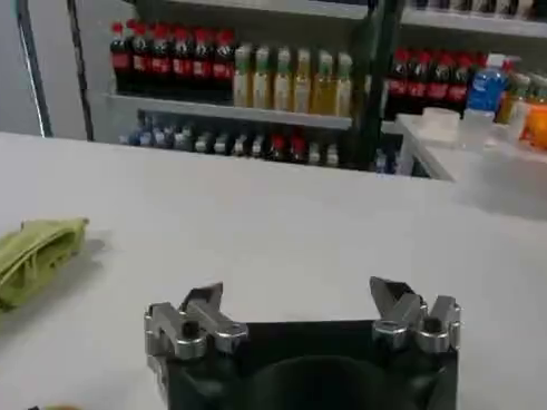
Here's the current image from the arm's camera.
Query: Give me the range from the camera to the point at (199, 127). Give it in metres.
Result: 1.543 metres
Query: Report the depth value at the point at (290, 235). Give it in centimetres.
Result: 43.3 centimetres
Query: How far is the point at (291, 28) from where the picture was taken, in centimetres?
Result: 151.1 centimetres
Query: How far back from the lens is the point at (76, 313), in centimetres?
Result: 30.9 centimetres
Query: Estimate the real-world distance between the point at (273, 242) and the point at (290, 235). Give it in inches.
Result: 1.0 inches
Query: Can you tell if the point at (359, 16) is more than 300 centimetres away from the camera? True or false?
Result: false
